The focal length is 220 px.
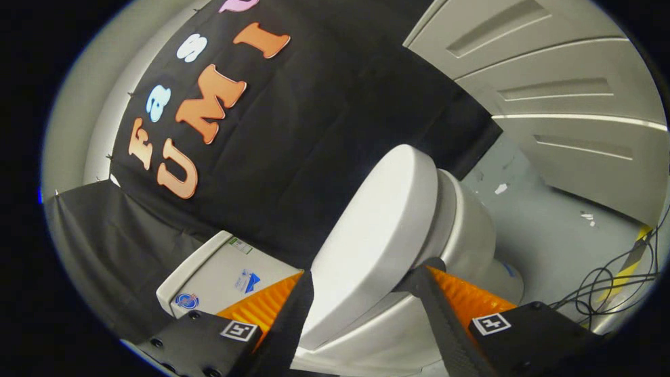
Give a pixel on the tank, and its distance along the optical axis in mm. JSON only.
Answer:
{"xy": [222, 275], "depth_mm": 468}

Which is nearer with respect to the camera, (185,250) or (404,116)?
(404,116)

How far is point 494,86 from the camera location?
275mm

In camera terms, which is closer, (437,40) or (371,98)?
(437,40)

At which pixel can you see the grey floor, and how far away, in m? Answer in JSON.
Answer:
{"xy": [547, 231], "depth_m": 0.383}

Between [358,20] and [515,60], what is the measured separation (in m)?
1.020

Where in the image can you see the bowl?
(469, 231)

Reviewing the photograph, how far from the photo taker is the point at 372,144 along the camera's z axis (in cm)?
101.3

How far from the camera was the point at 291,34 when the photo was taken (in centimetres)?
85.7

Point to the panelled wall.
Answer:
(568,95)

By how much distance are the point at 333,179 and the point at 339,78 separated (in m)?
0.562

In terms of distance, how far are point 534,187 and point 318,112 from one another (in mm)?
951

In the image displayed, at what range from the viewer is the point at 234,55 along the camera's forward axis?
0.892 m

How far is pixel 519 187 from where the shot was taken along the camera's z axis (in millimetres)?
566

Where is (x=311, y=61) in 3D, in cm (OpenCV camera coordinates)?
(-13.4, -69.5, 89.8)

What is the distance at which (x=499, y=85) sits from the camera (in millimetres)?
258

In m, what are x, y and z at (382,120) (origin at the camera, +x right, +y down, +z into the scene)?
(0.214, -0.367, 0.973)

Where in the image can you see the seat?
(371, 339)

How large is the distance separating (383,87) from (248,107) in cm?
66.3

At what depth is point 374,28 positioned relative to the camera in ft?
2.690

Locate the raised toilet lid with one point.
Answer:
(374,244)

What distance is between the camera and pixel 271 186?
111.8cm
